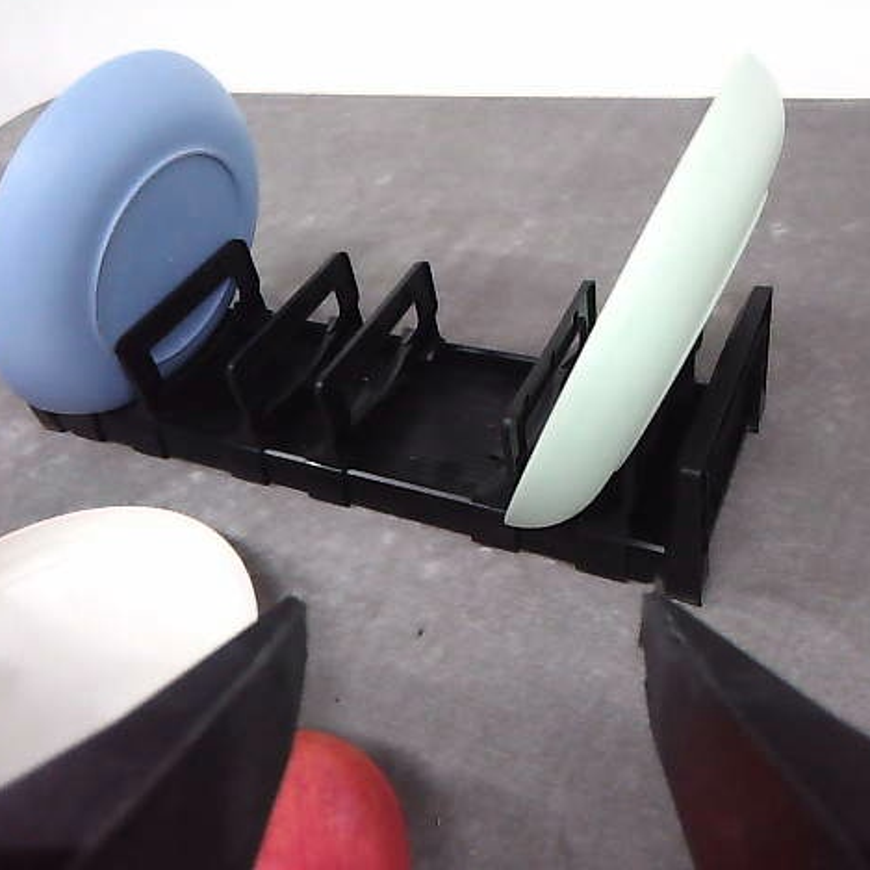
1. Seen through the back of a slide of this image, which side holds the blue plate near (130, 179), left or right?
[A] left
[B] right
B
2. Say the white plate near (696, 234) is blown rightward. Does it drift toward the middle or the edge of the image?
[A] the middle
[B] the edge
B
